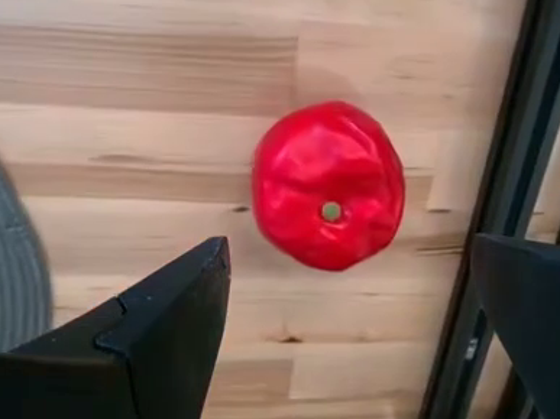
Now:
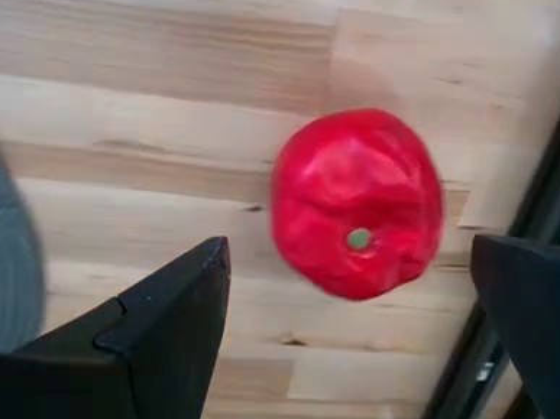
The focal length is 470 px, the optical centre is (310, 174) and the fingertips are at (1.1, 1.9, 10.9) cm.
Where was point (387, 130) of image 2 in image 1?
[346, 115]
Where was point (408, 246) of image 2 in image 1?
[375, 213]
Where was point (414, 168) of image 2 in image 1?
[372, 143]
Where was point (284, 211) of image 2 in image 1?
[263, 193]
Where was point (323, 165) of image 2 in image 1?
[294, 149]
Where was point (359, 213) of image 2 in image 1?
[329, 187]
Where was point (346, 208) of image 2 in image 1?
[317, 184]
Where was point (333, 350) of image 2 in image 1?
[328, 344]
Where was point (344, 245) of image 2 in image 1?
[319, 217]
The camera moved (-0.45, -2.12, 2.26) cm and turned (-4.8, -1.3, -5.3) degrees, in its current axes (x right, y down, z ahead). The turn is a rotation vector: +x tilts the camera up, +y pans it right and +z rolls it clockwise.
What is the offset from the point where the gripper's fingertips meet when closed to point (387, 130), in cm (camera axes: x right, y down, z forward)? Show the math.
Same point in image 1: (346, 115)
Lens distortion: small
Without the rotation = (346, 115) rotated by (4.8, 1.3, 5.3) degrees = (365, 79)
Parallax in y = 79 - 130 = -51 px
Pixels from centre = 79 - 174 = -95 px
Depth = (focal length * move down - pixels from centre * move ahead) / parallax = (470 * (-2.12) - (-95) * 2.26) / (-51) = (-996.4 - (-214.7)) / (-51) = -781.7 / (-51) = 15.3 cm
Right of the camera = (x - centre x) * depth / focal length = (387 - 310) * 15.3 / 470 = 2.5 cm
Down from the camera = (y - centre y) * depth / focal length = (130 - 174) * 15.3 / 470 = -1.4 cm
From the fingertips = (right, down, depth) - fingertips = (2.5, -1.4, 15.3) - (1.1, 1.9, 10.9) = (1.4, -3.3, 4.4) cm
Between the fingers? no
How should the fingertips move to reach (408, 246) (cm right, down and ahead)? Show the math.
Same point in image 1: (375, 213)
Lens distortion: small
Without the rotation = (375, 213) rotated by (4.8, 1.3, 5.3) degrees = (384, 180)
Parallax in y = 180 - 246 = -66 px
Pixels from centre = 180 - 174 = 6 px
Depth = (focal length * move down - pixels from centre * move ahead) / parallax = (470 * (-2.12) - 6 * 2.26) / (-66) = (-996.4 - 13.56) / (-66) = -1009.96 / (-66) = 15.3 cm
Right of the camera = (x - centre x) * depth / focal length = (408 - 310) * 15.3 / 470 = 3.2 cm
Down from the camera = (y - centre y) * depth / focal length = (246 - 174) * 15.3 / 470 = 2.3 cm
From the fingertips = (right, down, depth) - fingertips = (3.2, 2.3, 15.3) - (1.1, 1.9, 10.9) = (2.1, 0.4, 4.4) cm
Between the fingers? no
